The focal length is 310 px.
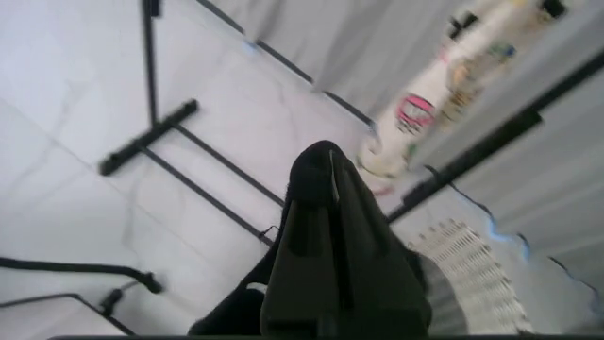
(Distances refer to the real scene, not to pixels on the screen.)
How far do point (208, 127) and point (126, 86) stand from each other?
1.035 ft

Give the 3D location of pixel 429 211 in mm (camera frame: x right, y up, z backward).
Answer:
(545, -173, -1275)

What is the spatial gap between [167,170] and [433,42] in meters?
1.016

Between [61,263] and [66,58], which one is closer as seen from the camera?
[61,263]

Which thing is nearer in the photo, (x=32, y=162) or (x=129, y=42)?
(x=32, y=162)

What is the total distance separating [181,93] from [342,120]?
0.669 meters

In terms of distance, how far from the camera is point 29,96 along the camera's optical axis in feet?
3.111

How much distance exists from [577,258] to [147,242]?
168.4 centimetres

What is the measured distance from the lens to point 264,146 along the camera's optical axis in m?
1.157

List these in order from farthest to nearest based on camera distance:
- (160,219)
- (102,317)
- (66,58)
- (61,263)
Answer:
(66,58)
(160,219)
(61,263)
(102,317)

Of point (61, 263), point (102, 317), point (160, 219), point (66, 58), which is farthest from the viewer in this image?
point (66, 58)

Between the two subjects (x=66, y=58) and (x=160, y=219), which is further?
(x=66, y=58)

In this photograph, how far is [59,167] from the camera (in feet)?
2.861

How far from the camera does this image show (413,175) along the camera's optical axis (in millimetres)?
1354

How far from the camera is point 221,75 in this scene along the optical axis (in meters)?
1.264

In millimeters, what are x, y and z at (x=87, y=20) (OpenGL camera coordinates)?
(-816, 576, -1176)

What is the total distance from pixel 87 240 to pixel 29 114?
45.0 cm

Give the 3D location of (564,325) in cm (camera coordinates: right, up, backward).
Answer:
(106.9, -62.6, -121.5)

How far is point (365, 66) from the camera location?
1278mm

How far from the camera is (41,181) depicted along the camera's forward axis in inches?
32.94

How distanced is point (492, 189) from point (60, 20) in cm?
183.7

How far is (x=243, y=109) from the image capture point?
121.2 centimetres

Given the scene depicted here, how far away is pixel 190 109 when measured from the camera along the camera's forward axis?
43.24 inches
